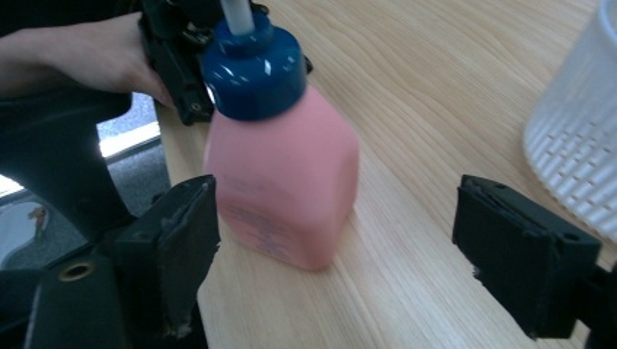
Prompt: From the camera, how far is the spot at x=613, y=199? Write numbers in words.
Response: sixteen centimetres

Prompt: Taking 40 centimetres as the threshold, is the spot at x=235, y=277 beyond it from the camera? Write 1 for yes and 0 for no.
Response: 0

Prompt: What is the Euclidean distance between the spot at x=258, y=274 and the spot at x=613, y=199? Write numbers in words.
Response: twenty centimetres

